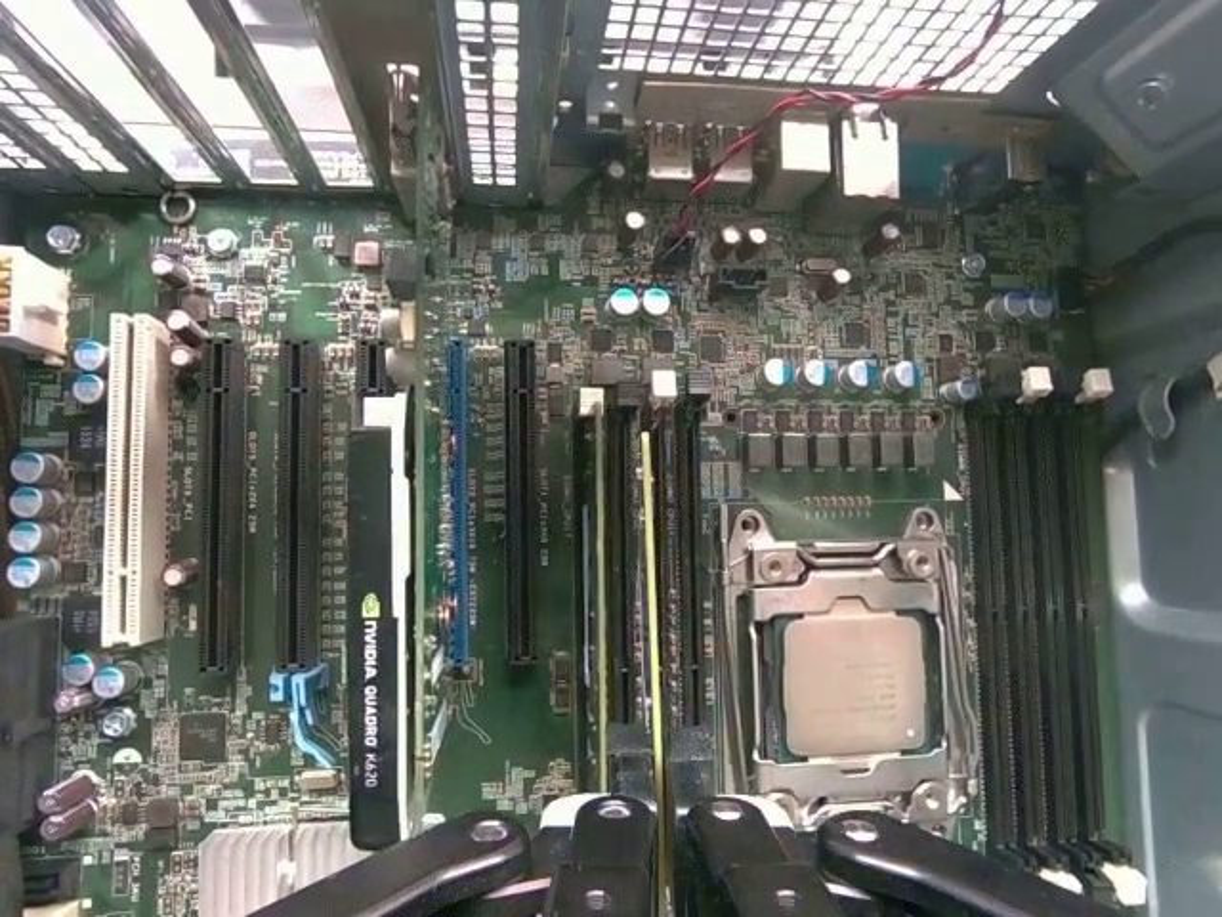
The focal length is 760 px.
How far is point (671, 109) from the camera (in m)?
0.21
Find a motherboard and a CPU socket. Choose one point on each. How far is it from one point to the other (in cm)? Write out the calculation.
Motherboard: at (506, 511), depth ≈ 21.6 cm
CPU socket: at (846, 711), depth ≈ 22.0 cm
Offset across the image ≈ 11.5 cm
Depth offset = 22.0 − 21.6 = 0.4 cm
Distance = √(offset across the image² + depth offset²) = √(11.5² + 0.4²) = 11.5 cm
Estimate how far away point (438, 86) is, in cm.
16.1
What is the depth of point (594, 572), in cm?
21.8
